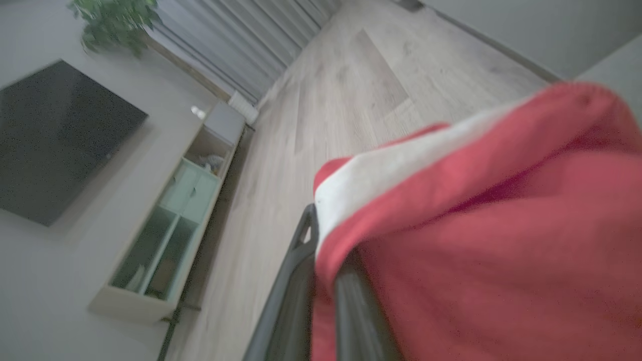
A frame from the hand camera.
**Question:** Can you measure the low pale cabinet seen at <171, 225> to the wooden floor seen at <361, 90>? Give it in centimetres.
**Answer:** ~142.4 cm

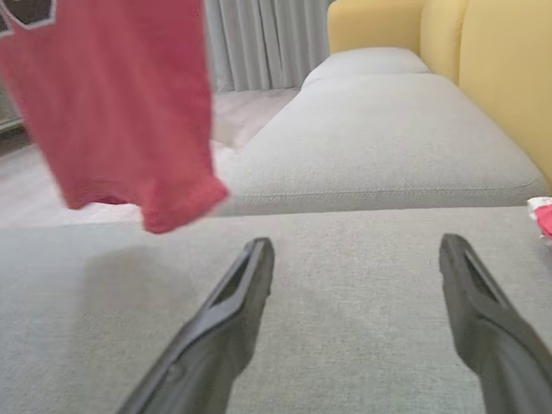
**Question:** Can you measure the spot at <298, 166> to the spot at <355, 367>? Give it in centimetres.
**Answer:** ~46.5 cm

